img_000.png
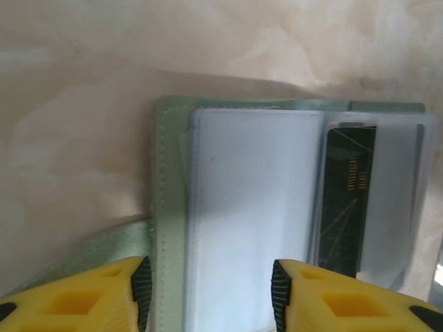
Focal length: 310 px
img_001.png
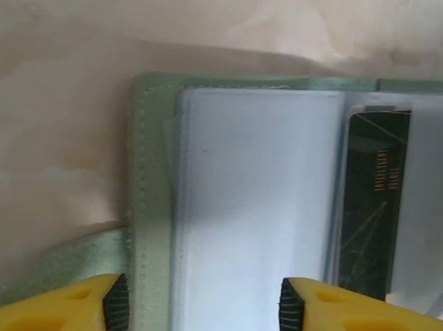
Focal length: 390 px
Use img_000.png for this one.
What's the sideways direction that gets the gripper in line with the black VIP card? right
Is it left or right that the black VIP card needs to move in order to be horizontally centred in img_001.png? left
